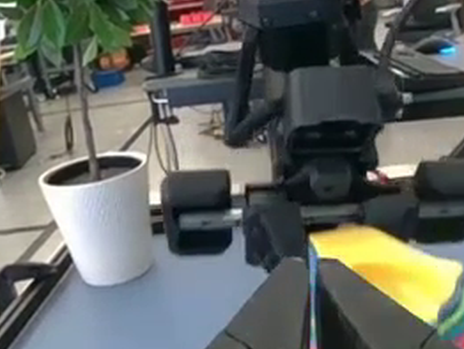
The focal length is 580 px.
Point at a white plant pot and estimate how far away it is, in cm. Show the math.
Position in the image: (101, 209)
Edge pixels: (60, 231), (148, 209)
Size in the image = √((148 − 60)² + (231 − 209)²) = 91 px
Actual size ≈ 10.6 cm
Distance from the camera = focal length × actual size / size in the image = 580 × 10.6 / 91 = 67.6 cm
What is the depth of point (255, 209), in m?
0.34
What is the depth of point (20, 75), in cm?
489.6
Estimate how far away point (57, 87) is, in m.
5.78
